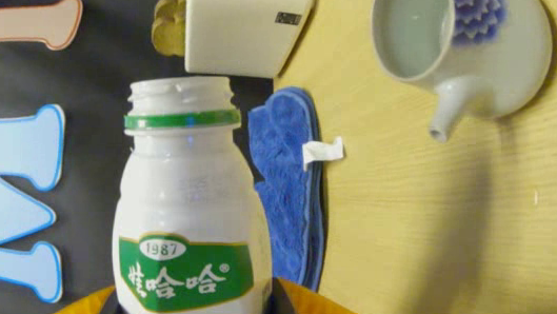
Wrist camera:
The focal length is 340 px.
the surface at (x=67, y=298) distance to camera ... 44.1 centimeters.
closer to viewer the wooden table at (x=463, y=231) vs the blue cloth at (x=287, y=189) ... The wooden table.
Euclidean the white toaster at (x=243, y=8)–the wooden table at (x=463, y=231) ... 35.6 centimeters.
